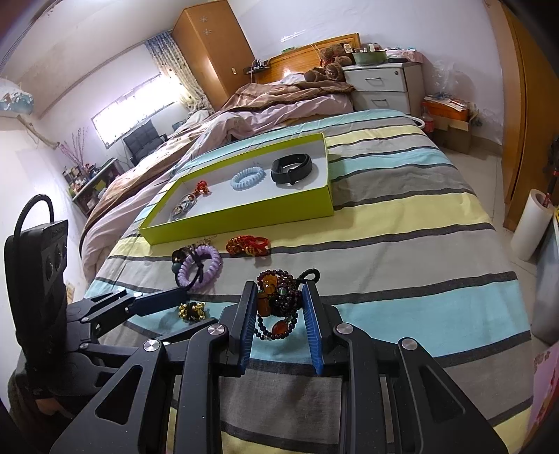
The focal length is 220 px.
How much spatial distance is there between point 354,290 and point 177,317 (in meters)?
0.16

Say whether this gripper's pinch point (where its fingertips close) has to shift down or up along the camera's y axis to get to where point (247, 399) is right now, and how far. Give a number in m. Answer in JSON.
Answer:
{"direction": "down", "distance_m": 0.068}

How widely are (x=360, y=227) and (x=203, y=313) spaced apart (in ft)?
0.50

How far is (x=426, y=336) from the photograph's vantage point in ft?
0.31

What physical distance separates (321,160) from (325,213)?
0.403 ft

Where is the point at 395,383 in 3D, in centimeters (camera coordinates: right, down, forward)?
(4.3, 5.4, 5.5)

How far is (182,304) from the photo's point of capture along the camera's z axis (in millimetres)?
171

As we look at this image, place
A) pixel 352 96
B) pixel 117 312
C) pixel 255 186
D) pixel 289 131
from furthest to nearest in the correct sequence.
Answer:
1. pixel 352 96
2. pixel 289 131
3. pixel 255 186
4. pixel 117 312

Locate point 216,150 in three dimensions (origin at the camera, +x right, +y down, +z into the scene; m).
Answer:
(-0.158, -0.216, 0.508)

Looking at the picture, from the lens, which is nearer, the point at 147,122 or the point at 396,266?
the point at 396,266

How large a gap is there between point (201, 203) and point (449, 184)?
33.6 centimetres

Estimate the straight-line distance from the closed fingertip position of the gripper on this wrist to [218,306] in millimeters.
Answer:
71

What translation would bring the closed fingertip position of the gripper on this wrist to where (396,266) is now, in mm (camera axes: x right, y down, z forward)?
(86, -13, 10)

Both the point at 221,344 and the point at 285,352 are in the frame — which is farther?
the point at 285,352

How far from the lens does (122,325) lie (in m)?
0.19

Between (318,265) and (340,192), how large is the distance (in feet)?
0.31

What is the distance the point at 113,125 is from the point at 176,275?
3.08m

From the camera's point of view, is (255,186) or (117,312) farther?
(255,186)

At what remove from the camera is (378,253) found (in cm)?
15.4

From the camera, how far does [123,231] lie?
0.68 meters

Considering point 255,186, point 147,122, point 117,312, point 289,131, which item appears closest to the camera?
point 117,312

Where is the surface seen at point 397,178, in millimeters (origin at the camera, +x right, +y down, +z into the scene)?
(130, -60, 201)

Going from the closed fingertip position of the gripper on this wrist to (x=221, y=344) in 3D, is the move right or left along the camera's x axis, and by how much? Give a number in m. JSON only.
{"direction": "left", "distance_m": 0.023}

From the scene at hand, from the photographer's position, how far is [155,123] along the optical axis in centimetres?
229.5

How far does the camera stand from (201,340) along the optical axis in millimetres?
70

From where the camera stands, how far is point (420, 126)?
0.79 metres

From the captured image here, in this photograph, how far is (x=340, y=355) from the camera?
0.07 meters
